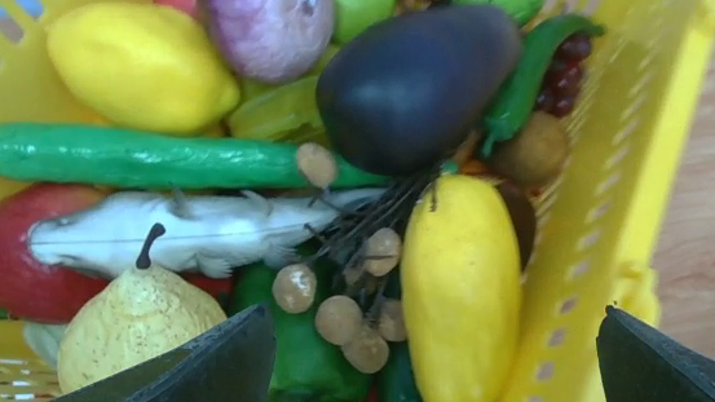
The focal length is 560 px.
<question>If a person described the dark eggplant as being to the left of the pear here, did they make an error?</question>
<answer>Yes</answer>
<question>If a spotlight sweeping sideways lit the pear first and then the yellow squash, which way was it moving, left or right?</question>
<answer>Right</answer>
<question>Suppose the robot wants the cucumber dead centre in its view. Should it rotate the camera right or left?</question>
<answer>Left</answer>
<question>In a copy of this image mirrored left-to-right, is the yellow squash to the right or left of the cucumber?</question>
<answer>Left</answer>
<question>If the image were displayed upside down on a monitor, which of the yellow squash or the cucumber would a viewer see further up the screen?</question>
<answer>The yellow squash</answer>
